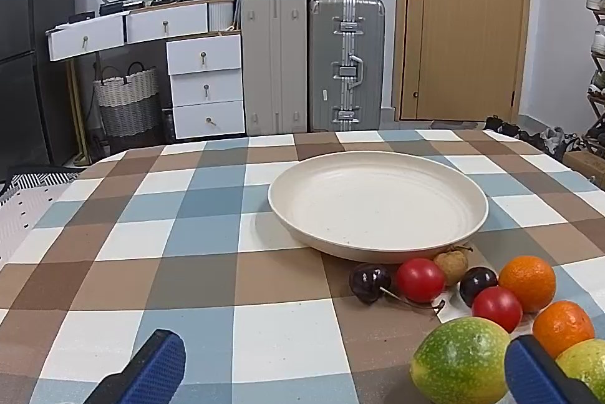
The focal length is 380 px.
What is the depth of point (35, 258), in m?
0.270
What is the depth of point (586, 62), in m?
1.705
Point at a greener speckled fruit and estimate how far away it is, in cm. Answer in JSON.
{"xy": [456, 368], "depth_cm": 15.7}
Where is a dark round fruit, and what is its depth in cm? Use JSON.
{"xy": [480, 278], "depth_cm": 23.8}
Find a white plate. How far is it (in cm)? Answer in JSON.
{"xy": [359, 205], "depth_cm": 36.5}
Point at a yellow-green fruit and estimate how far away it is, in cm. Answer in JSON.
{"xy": [598, 362], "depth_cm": 14.0}
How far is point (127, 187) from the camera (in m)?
0.401
